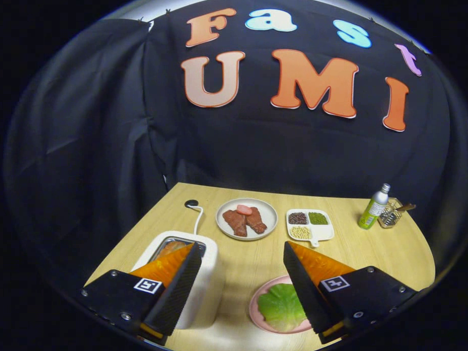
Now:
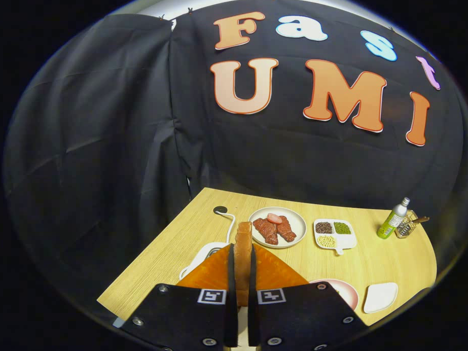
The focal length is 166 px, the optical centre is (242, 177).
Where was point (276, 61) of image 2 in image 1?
[242, 54]
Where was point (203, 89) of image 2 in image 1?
[175, 86]
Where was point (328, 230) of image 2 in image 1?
[302, 220]
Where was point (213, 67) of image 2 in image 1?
[183, 64]
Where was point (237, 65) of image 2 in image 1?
[206, 60]
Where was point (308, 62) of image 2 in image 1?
[275, 52]
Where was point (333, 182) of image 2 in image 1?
[308, 172]
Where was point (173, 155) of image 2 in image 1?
[148, 152]
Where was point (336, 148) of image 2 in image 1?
[308, 136]
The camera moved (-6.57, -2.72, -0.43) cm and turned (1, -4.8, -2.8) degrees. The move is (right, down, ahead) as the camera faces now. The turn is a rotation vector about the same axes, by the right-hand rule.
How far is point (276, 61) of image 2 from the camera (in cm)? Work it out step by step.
In image 1: (242, 54)
Lens distortion: too large to triangulate
Depth ≈ 52.1 cm
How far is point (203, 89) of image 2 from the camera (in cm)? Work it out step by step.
In image 1: (175, 86)
Lens distortion: too large to triangulate
Depth ≈ 70.8 cm
